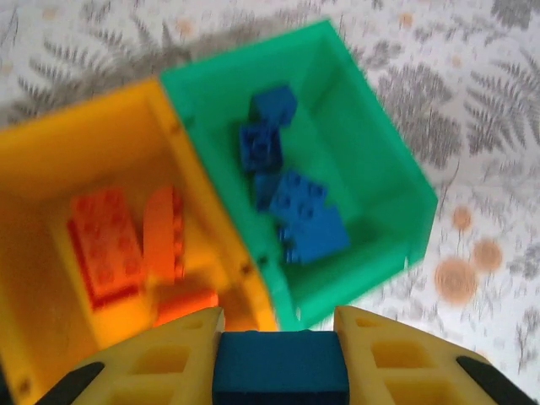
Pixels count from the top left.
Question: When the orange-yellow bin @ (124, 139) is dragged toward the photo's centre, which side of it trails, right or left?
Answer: left

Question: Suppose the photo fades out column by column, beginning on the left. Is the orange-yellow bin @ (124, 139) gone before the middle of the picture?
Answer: yes

